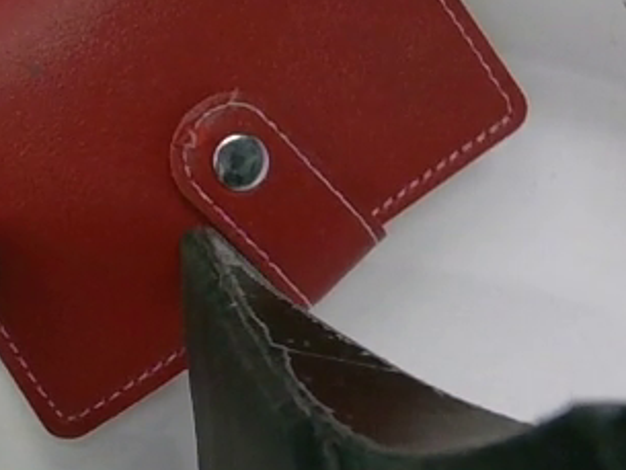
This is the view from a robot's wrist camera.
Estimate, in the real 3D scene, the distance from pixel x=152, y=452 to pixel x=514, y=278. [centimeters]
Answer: As the crow flies, pixel x=152, y=452 to pixel x=514, y=278 is 8.1 centimeters.
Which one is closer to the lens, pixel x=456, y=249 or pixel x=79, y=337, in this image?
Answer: Checking pixel x=456, y=249 against pixel x=79, y=337, the one with less depth is pixel x=79, y=337.
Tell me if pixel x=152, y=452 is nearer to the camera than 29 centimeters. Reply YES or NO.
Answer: YES.
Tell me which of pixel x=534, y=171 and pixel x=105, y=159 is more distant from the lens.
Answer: Of pixel x=534, y=171 and pixel x=105, y=159, the more remote from the camera is pixel x=534, y=171.
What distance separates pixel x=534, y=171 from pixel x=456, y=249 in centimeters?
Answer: The straight-line distance between pixel x=534, y=171 and pixel x=456, y=249 is 2.4 centimeters.
